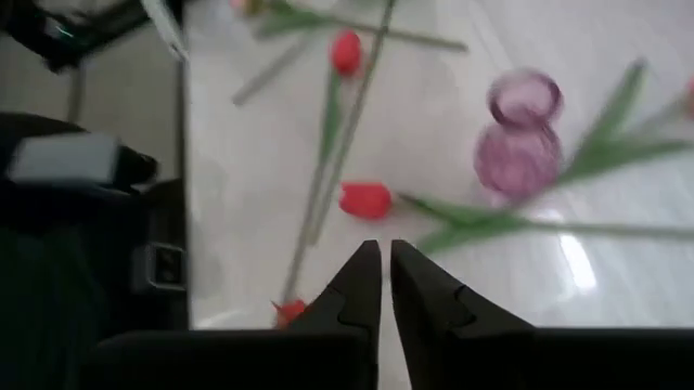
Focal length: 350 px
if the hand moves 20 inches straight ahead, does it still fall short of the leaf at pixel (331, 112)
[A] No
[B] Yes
[A] No
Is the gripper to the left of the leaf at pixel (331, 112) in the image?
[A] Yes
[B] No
[B] No
